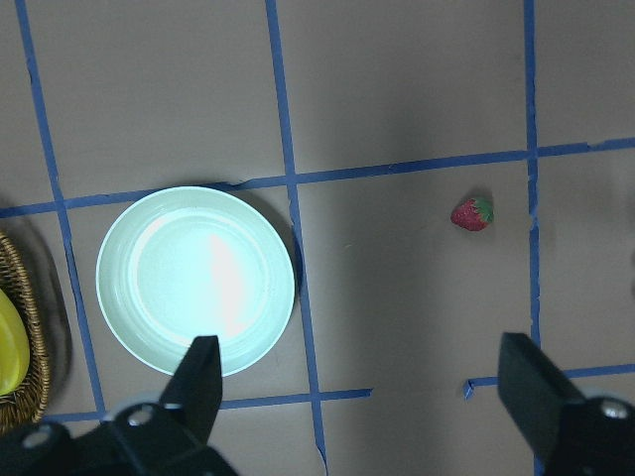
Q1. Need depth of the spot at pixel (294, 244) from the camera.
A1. 0.474 m

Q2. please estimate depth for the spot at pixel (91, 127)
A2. 0.456 m

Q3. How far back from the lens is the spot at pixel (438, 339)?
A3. 0.492 m

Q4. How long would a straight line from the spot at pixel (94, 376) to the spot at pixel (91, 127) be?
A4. 0.266 m

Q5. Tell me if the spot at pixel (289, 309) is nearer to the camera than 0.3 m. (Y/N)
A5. N

